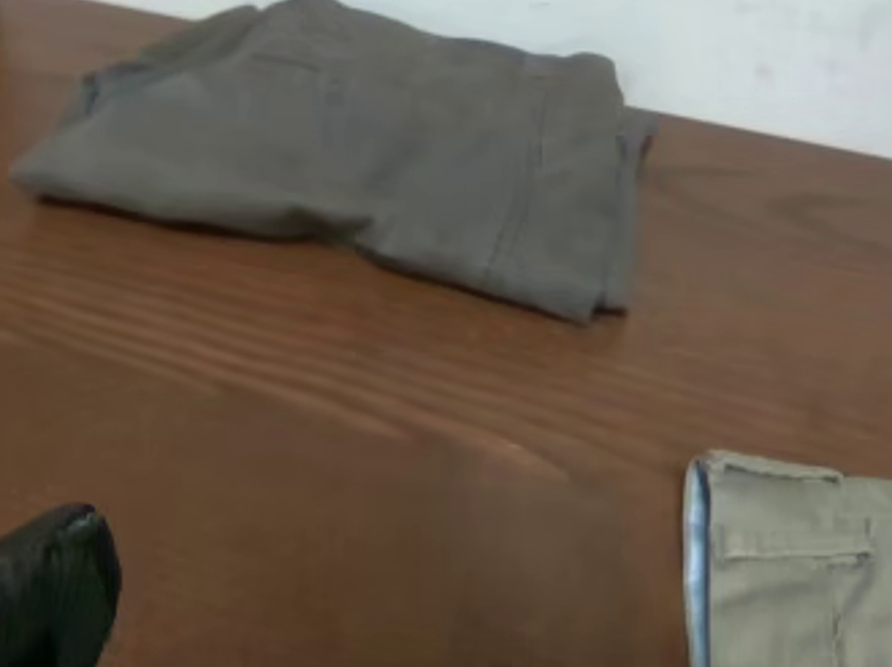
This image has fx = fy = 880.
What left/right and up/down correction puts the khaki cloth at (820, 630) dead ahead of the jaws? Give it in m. Jog 0.084 m to the right and 0.144 m down.
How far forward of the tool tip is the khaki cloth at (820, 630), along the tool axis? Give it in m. 0.108 m in the pointing direction.
